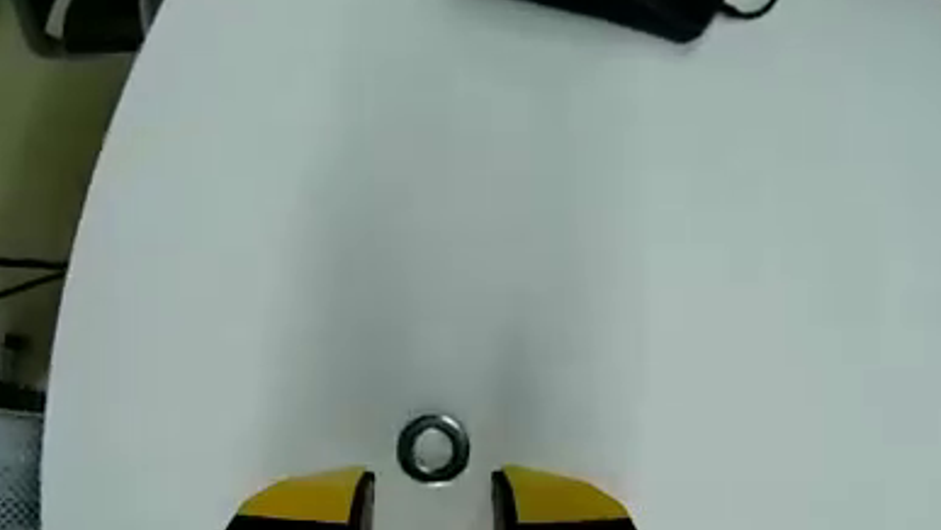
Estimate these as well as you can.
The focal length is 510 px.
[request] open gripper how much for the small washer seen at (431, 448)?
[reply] 1.9 cm
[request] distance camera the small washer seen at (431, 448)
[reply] 13.3 cm
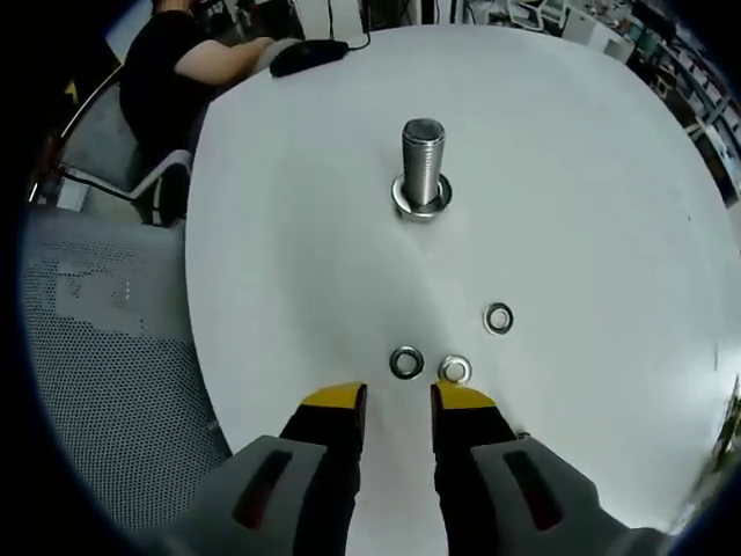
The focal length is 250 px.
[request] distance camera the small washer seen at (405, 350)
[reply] 13.7 cm
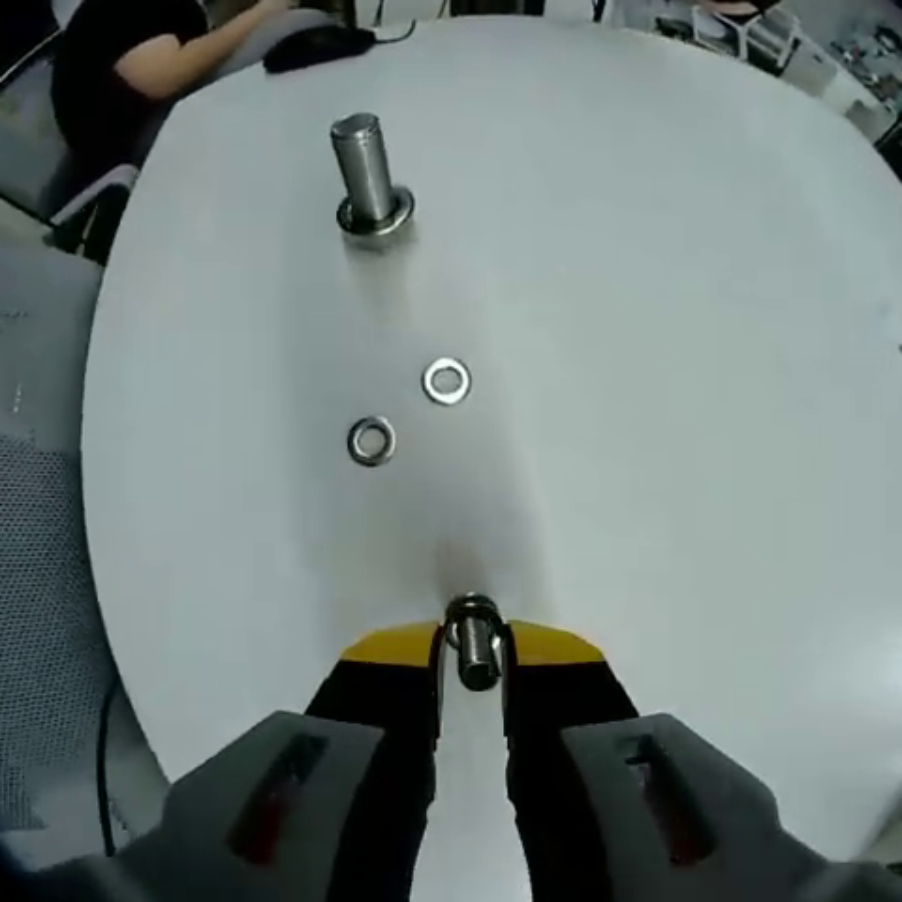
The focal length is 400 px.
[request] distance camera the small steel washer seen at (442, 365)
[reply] 15.8 cm
